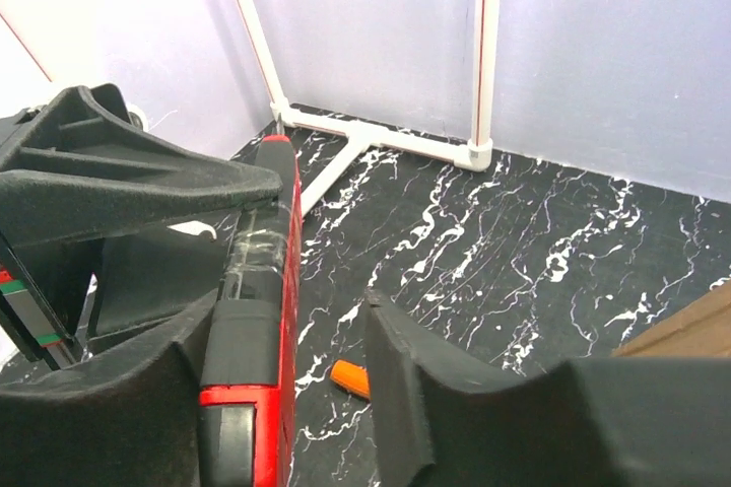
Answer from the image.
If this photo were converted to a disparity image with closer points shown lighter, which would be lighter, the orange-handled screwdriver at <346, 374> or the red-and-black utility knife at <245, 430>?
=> the red-and-black utility knife
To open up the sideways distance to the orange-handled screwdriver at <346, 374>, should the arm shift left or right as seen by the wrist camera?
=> left
